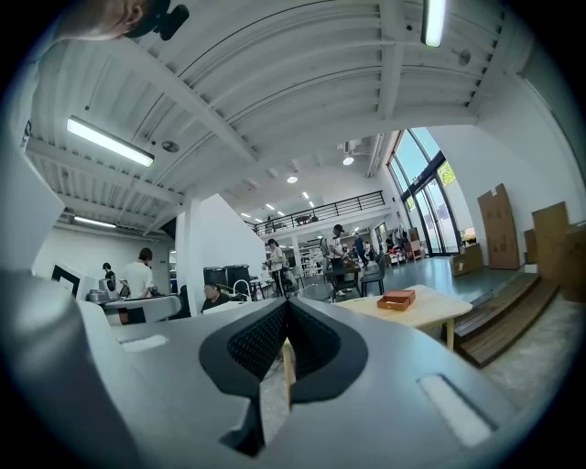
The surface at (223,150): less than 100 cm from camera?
No
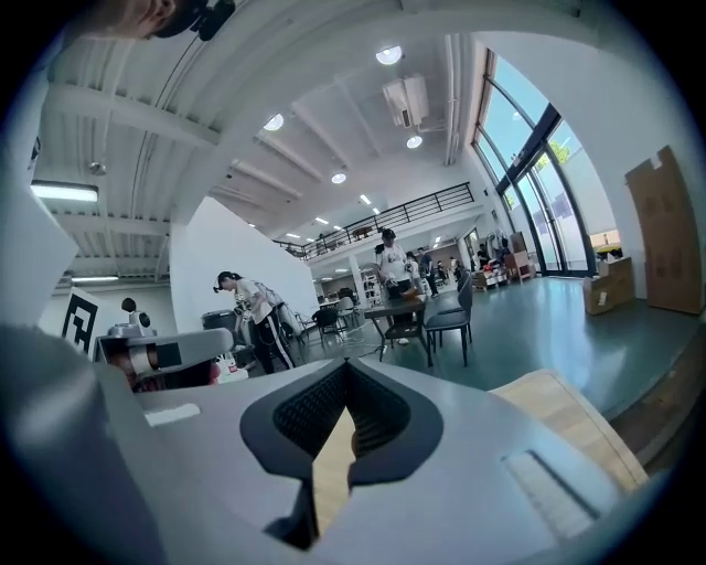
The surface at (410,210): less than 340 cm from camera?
No
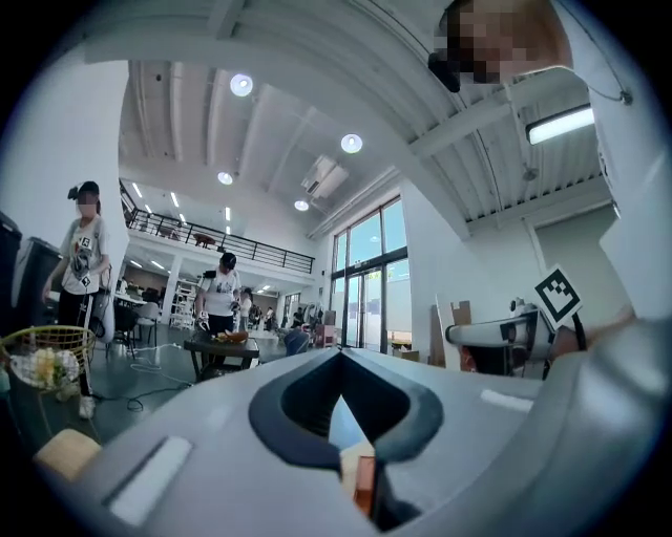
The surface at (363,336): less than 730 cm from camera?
Yes
